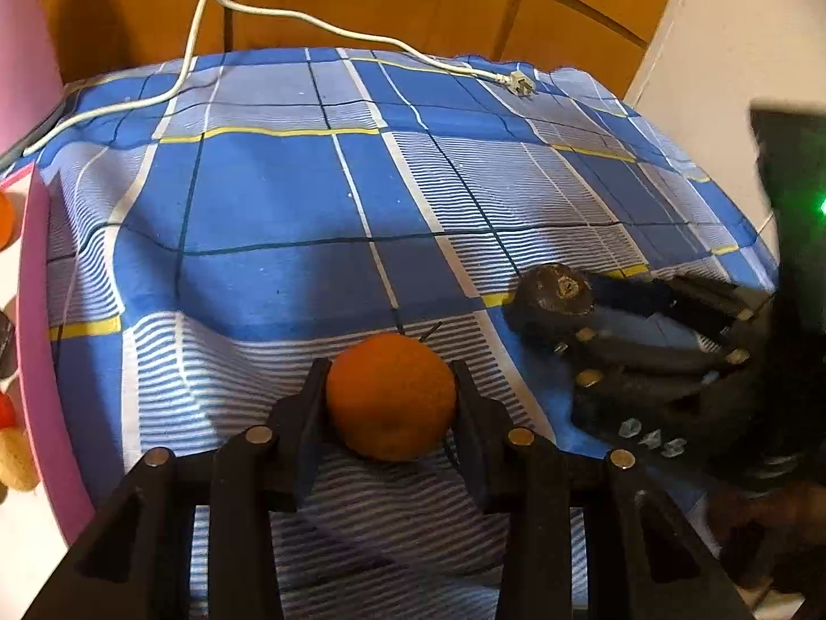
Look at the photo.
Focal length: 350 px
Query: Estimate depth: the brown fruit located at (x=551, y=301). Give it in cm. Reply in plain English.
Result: Seen from the camera, the brown fruit located at (x=551, y=301) lies at a depth of 14.8 cm.
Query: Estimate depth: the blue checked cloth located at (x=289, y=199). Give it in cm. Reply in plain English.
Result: Seen from the camera, the blue checked cloth located at (x=289, y=199) lies at a depth of 18.5 cm.
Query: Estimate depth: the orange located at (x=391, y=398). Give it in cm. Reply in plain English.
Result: Seen from the camera, the orange located at (x=391, y=398) lies at a depth of 9.2 cm.
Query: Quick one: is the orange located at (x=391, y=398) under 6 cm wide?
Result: Yes
